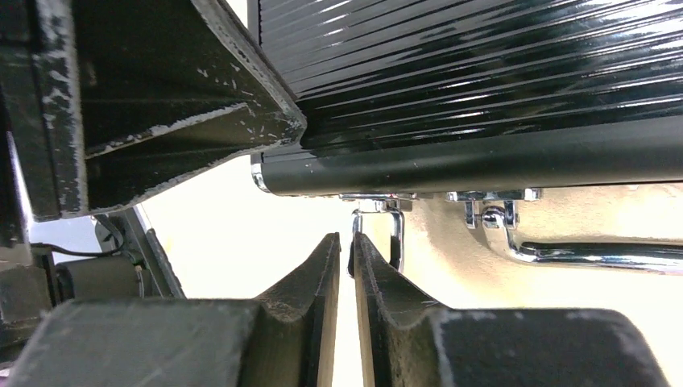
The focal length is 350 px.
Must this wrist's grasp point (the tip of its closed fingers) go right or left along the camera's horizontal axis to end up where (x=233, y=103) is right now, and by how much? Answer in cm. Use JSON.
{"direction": "left", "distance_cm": 3.2}

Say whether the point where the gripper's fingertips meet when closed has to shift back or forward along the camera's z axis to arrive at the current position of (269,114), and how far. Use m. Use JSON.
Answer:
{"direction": "back", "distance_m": 0.033}

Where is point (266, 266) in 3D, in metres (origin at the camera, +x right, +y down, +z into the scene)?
(-0.059, 0.049, 0.254)

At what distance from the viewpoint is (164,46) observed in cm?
8.0

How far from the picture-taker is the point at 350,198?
0.473ft

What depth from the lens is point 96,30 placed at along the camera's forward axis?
0.070 metres

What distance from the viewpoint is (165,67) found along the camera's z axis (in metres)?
0.084

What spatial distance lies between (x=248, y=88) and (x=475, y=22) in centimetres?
7.1

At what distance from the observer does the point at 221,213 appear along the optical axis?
0.282 m

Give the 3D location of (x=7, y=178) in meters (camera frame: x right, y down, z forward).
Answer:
(-0.068, -0.004, 0.069)

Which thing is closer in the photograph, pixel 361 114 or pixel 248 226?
pixel 361 114

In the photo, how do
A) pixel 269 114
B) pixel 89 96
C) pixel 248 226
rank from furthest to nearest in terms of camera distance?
pixel 248 226 → pixel 269 114 → pixel 89 96

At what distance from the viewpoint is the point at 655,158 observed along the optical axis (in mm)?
84

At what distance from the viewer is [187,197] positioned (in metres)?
0.309

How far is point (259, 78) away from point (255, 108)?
0.012m

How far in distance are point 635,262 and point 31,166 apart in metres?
0.183

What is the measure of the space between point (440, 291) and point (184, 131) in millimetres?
141

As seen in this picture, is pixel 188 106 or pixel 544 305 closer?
pixel 188 106

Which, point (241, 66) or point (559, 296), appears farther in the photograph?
point (559, 296)

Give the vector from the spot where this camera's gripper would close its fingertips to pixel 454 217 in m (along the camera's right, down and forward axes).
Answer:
(0.056, -0.017, 0.028)

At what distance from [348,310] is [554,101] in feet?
0.530

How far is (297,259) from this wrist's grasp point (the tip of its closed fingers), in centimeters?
9.6

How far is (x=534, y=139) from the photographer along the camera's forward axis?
0.316 feet

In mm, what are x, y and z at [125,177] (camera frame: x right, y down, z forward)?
(-62, -6, 96)

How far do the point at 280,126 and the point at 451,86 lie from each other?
0.059 meters

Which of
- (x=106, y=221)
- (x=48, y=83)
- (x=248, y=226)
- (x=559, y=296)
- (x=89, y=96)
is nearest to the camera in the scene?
(x=48, y=83)

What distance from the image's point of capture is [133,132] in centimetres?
8.3
